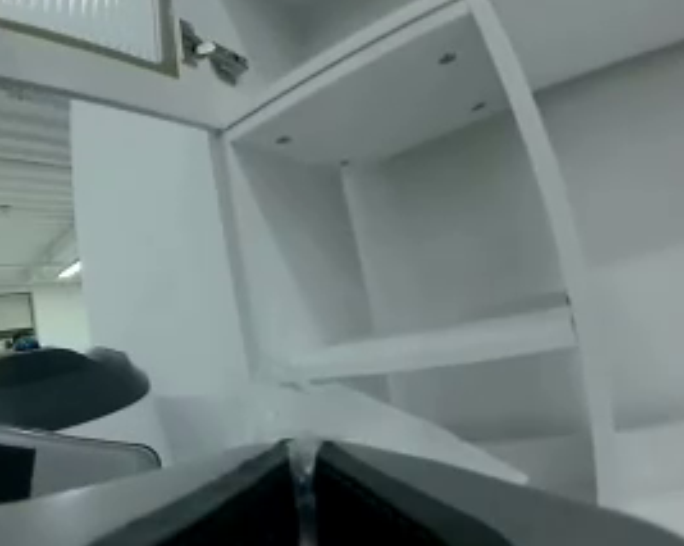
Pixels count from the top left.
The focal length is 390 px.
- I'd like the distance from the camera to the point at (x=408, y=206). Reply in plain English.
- The point at (x=408, y=206) sits about 542 millimeters away.
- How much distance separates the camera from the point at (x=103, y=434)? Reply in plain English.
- Close to 548 millimeters.
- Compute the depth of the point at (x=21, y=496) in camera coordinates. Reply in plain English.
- Around 83 millimeters.
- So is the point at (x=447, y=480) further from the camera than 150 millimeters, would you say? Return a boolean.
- False
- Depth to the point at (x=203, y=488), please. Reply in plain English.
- 77 millimeters, roughly.
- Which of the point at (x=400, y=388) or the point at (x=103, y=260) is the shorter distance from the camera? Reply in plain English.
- The point at (x=400, y=388) is closer to the camera.
